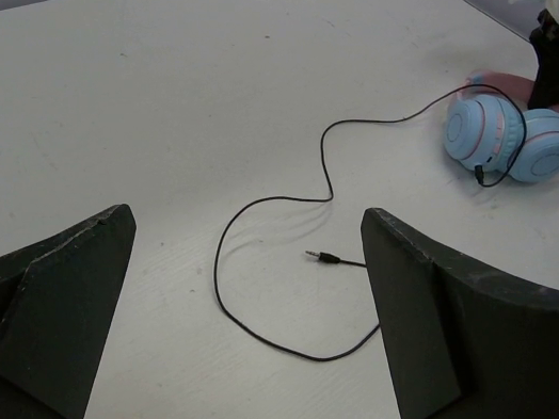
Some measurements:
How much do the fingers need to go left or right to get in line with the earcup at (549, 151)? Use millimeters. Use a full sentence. Seen from the wrist camera, the earcup at (549, 151) is offset from the fingertips by 308 millimeters to the right.
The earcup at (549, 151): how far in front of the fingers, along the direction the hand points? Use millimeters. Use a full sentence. The approach depth from the fingertips to the earcup at (549, 151) is about 211 millimeters.
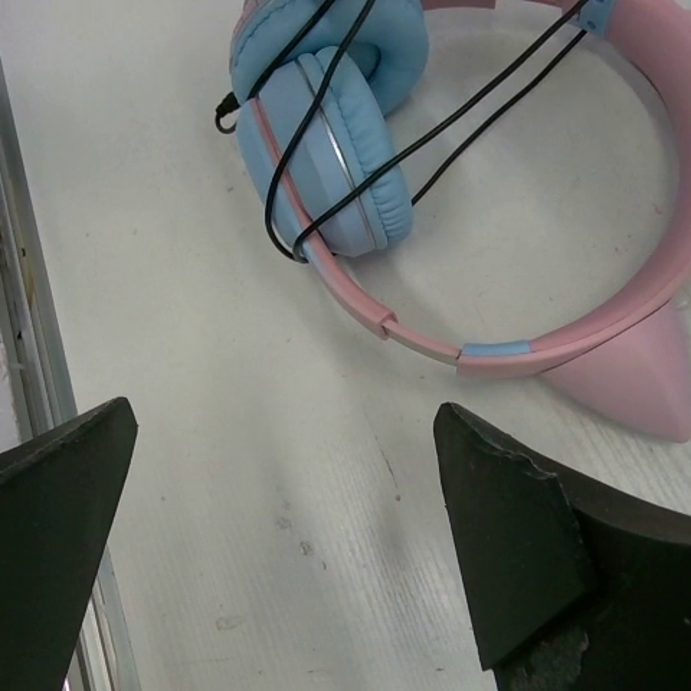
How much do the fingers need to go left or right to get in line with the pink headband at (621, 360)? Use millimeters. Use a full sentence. Seen from the wrist camera, the pink headband at (621, 360) is offset from the fingertips by 113 millimeters to the right.
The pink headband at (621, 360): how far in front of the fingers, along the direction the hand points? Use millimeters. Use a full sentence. The approach depth from the fingertips to the pink headband at (621, 360) is about 37 millimeters.
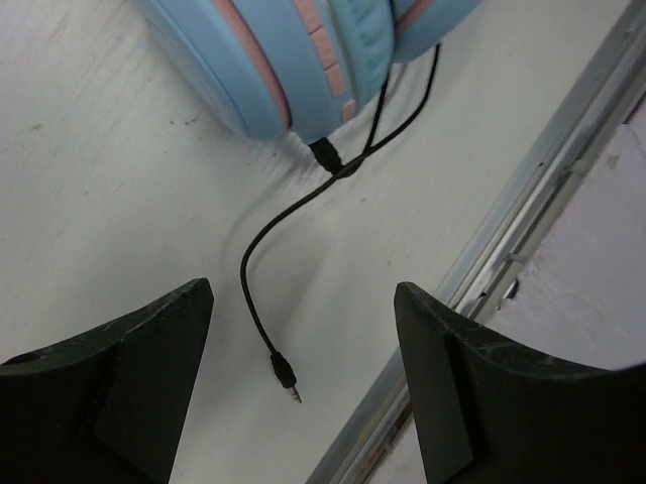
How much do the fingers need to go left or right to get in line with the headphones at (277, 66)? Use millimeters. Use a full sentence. Seen from the wrist camera, the headphones at (277, 66) is offset from the fingertips by 5 millimeters to the left.
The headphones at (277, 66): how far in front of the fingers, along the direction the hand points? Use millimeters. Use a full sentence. The approach depth from the fingertips to the headphones at (277, 66) is about 19 millimeters.
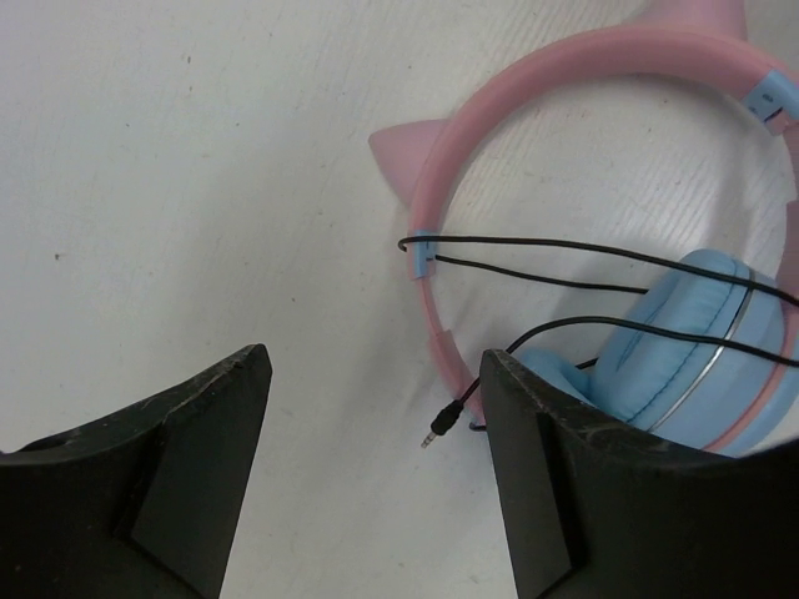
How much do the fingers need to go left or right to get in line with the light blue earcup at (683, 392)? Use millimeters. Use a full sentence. Seen from the wrist camera, the light blue earcup at (683, 392) is offset from the fingertips by 111 millimeters to the right.
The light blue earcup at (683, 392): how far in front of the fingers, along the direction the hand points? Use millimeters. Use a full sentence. The approach depth from the fingertips to the light blue earcup at (683, 392) is about 5 millimeters.
